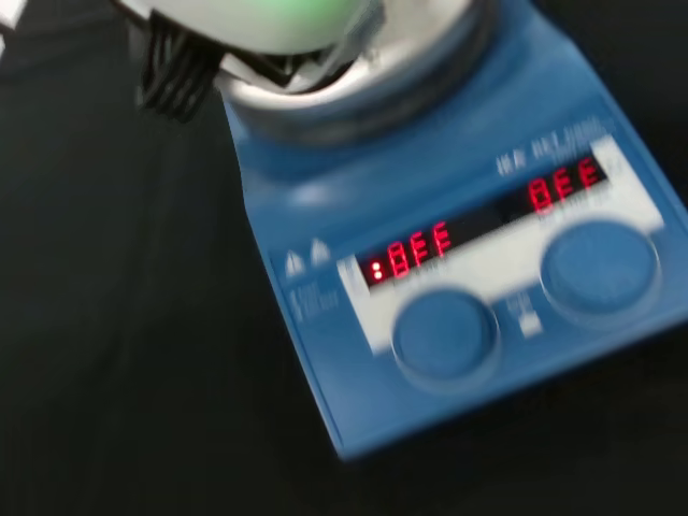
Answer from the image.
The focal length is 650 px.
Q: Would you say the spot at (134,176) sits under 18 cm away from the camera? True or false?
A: false
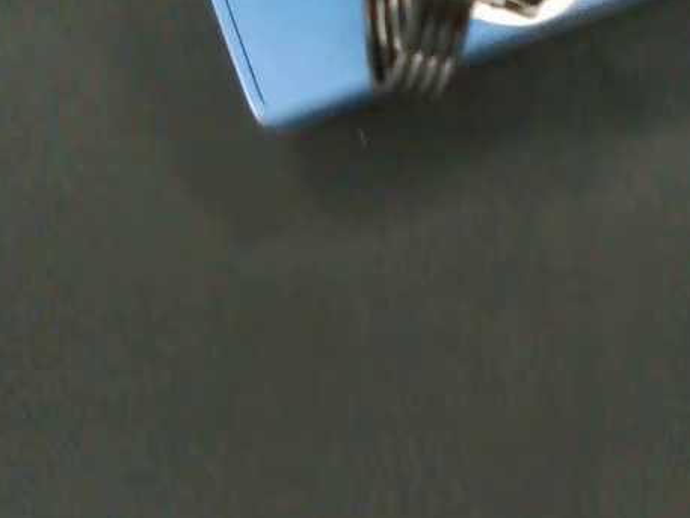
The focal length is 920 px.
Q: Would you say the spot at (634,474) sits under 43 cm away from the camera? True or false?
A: true
